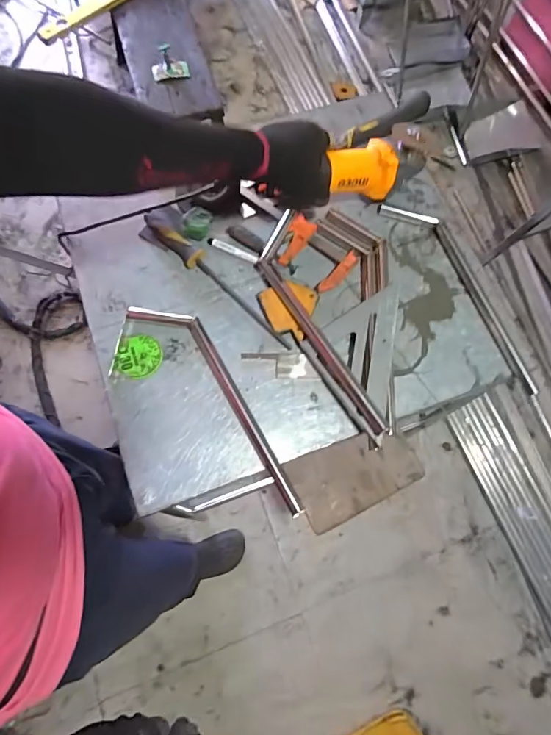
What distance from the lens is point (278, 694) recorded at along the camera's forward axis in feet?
4.148

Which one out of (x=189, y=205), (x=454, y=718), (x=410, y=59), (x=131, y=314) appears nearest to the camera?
(x=131, y=314)

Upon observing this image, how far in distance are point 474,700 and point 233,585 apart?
2.592 feet

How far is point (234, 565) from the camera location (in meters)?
1.326

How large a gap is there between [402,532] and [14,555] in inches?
51.72

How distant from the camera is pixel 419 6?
2.181m

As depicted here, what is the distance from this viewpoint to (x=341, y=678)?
1272 millimetres

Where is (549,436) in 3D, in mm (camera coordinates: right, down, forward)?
(993, 252, 1558)

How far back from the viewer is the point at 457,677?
1.293m

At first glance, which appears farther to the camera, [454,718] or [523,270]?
[523,270]

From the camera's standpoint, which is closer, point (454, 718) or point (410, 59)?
point (454, 718)

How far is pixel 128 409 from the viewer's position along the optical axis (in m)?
0.588

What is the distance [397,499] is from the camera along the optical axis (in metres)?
1.475

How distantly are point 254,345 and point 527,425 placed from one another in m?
1.376

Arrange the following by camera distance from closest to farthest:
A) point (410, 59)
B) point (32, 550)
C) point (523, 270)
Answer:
point (32, 550) < point (523, 270) < point (410, 59)

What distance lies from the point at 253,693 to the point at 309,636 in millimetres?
226

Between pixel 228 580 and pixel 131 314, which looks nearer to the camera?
pixel 131 314

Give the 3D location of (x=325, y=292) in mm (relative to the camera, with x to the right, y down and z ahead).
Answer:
(76, -114, 651)

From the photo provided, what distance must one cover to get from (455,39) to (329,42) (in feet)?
1.960

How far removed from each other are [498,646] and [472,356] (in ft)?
3.887

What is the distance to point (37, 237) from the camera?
65.30 inches

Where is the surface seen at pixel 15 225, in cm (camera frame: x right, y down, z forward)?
(-105.2, -57.6, 174.0)

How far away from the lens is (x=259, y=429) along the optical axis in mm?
584
